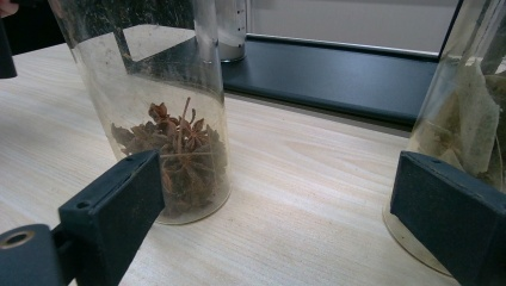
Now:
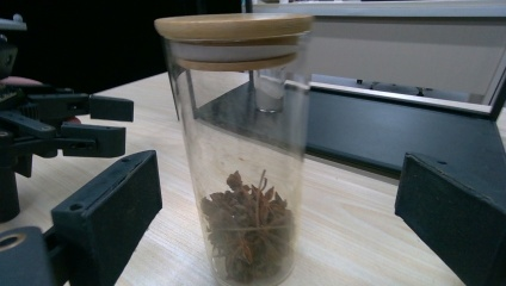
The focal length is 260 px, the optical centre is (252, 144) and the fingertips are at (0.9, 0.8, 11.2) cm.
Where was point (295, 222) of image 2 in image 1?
[225, 151]
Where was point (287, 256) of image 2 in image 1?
[216, 187]
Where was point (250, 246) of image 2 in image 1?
[170, 174]
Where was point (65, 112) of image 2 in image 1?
out of view
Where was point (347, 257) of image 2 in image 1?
[284, 188]
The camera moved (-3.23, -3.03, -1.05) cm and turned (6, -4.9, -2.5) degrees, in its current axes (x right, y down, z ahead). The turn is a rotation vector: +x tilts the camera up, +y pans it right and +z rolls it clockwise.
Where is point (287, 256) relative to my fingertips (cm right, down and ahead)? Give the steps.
In image 1: (216, 187)
Lens distortion: small
Without the rotation = (216, 187) rotated by (-6, 4.9, 2.5) degrees = (235, 214)
Shift in x = 235 - 287 = -52 px
Pixels from centre = 235 - 252 = -17 px
Depth = (focal length × move right - pixels from centre × move ahead) / shift = (260 × (-3.23) - (-17) × (-1.05)) / (-52) = (-839.8 - 17.85) / (-52) = -857.65 / (-52) = 16.5 cm
Right of the camera = (x - centre x) × depth / focal length = (287 - 252) × 16.5 / 260 = 2.2 cm
Down from the camera = (y - centre y) × depth / focal length = (256 - 144) × 16.5 / 260 = 7.1 cm
Offset = (right, down, depth) - fingertips = (2.2, 7.1, 16.5) - (0.9, 0.8, 11.2) = (1.3, 6.3, 5.3) cm
Would the fingertips close on that exact spot? no
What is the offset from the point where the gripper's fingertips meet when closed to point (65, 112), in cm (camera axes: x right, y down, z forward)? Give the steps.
In image 1: out of view, so can't triangulate
Depth ≈ 23.6 cm
Right of the camera ≈ -17.2 cm
Down from the camera ≈ -2.9 cm
Offset = (right, down, depth) - fingertips = (-17.2, -2.9, 23.6) - (0.9, 0.8, 11.2) = (-18.1, -3.7, 12.4) cm
Would the fingertips close on that exact spot? no
